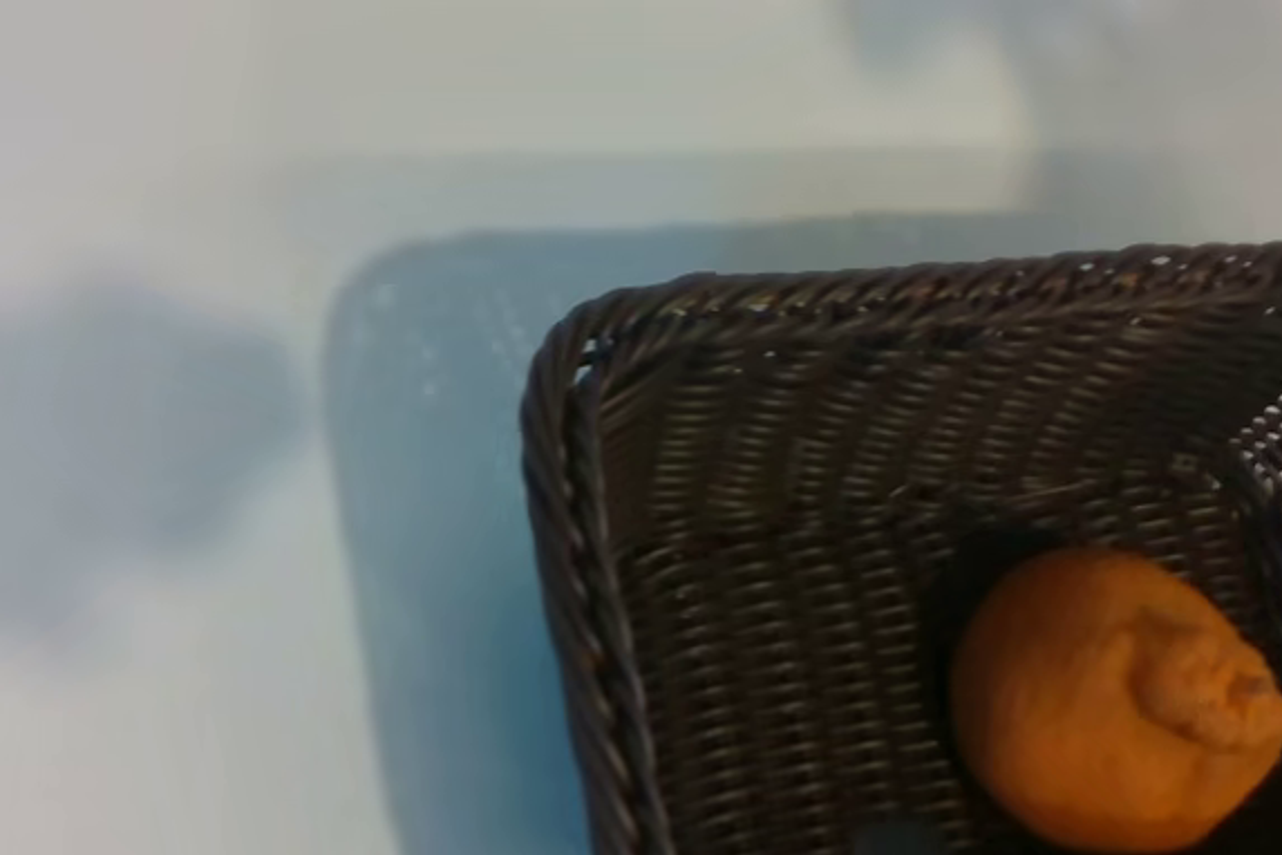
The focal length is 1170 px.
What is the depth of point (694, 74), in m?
0.31
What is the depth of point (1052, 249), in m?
0.35
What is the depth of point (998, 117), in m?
0.35
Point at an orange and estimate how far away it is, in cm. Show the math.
Location: (1122, 717)
Endpoints: (1006, 806), (1210, 602)
Apparent span = sqrt((1210 - 1006)**2 + (806 - 602)**2) = 288 px
True span ~ 6.6 cm
Depth = focal length * true span / apparent span = 1170 * 6.6 / 288 = 26.8 cm
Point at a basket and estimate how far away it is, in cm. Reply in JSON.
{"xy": [788, 471], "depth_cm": 27.7}
